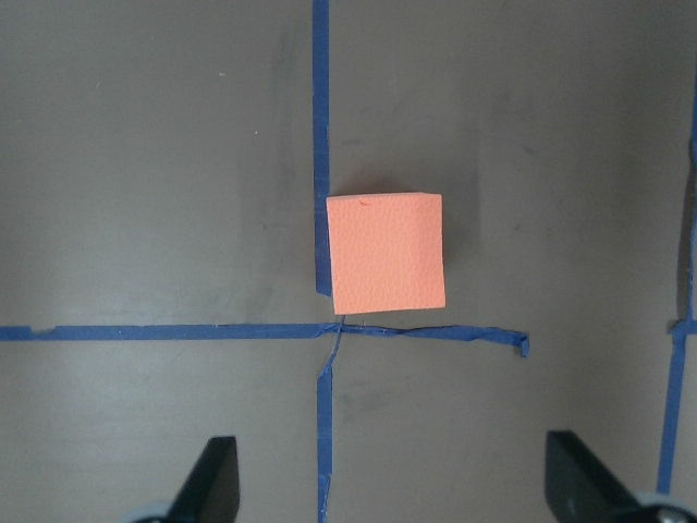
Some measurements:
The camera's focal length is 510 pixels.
I need the width of the orange block at (386, 236).
Just about 5.7 cm.
